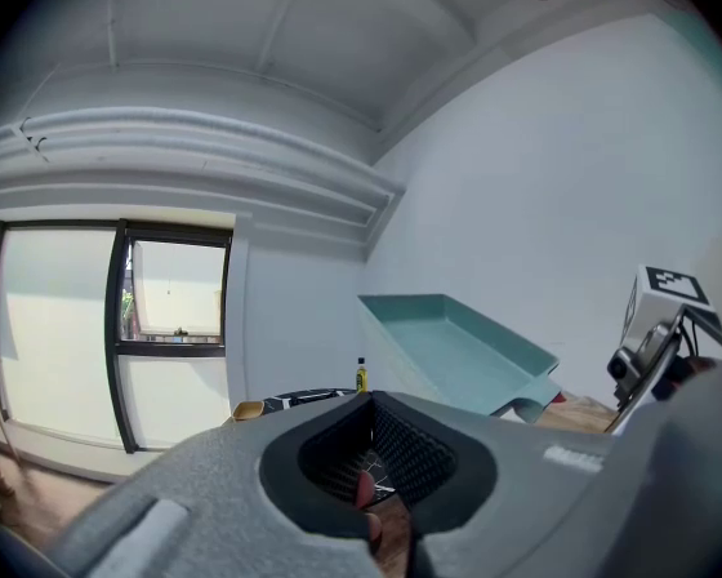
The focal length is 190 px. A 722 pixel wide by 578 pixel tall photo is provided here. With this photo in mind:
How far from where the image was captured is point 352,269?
1.603 meters

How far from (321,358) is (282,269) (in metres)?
0.693

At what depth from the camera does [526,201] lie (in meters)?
0.640

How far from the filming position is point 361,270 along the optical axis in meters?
1.650

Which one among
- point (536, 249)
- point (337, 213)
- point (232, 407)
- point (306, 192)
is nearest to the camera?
point (536, 249)

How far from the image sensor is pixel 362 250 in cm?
168.1

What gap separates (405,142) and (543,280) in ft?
4.698

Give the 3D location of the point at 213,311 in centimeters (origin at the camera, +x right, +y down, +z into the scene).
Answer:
(-118.8, 17.0, 137.2)

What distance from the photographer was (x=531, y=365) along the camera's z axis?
16.1 cm

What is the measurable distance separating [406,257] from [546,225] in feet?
2.667

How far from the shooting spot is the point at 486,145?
0.788 metres

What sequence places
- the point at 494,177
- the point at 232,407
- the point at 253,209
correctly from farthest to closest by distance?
the point at 253,209 > the point at 232,407 > the point at 494,177

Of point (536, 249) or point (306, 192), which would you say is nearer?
point (536, 249)

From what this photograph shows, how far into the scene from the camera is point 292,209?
1398 mm

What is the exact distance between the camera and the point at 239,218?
1.162 m

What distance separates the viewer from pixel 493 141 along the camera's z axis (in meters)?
0.756

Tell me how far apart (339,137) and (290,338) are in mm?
1855

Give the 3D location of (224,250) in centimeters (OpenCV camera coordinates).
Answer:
(-109.2, -31.1, 140.0)

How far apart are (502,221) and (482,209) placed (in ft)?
0.410

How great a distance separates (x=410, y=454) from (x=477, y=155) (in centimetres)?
126.7

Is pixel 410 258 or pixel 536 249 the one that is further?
pixel 410 258

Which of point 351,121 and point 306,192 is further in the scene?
point 351,121

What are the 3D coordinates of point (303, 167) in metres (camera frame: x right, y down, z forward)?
(-0.365, -0.761, 1.098)
